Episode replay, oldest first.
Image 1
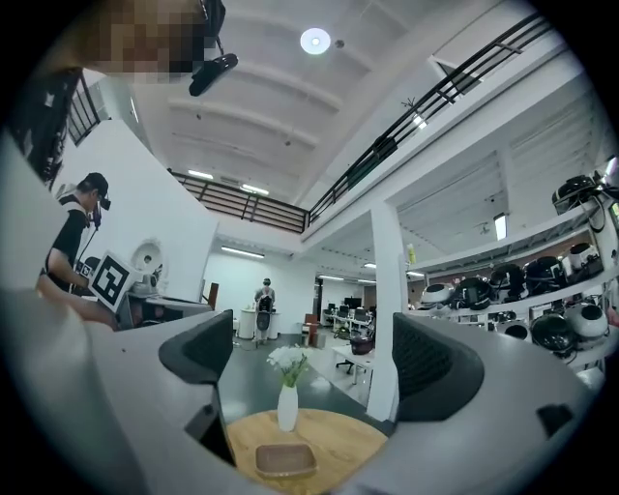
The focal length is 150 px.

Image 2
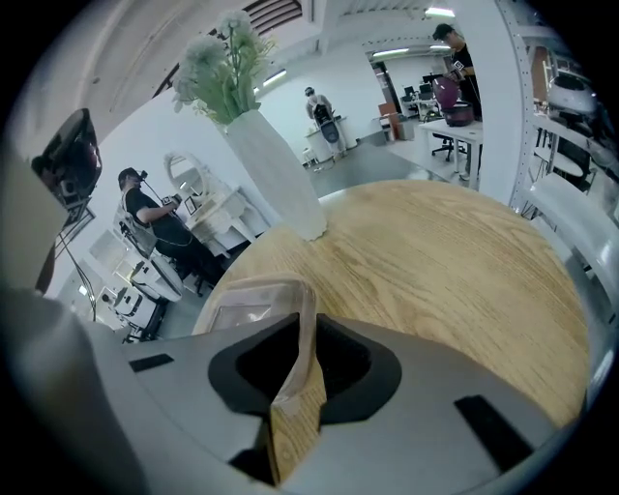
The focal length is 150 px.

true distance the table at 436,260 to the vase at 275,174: 0.22 metres.
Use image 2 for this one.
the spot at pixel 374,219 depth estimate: 0.21 metres.
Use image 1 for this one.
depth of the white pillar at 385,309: 1.26 metres.
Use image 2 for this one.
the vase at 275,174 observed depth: 0.18 metres.
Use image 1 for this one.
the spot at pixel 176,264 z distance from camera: 1.27 metres.
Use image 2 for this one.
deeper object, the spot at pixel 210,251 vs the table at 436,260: The spot at pixel 210,251.
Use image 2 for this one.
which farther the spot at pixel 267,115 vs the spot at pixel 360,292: The spot at pixel 267,115.
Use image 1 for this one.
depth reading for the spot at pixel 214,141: 4.21 metres.
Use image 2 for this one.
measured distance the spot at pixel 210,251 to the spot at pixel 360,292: 1.50 metres.
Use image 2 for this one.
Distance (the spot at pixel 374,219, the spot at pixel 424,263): 0.10 metres.
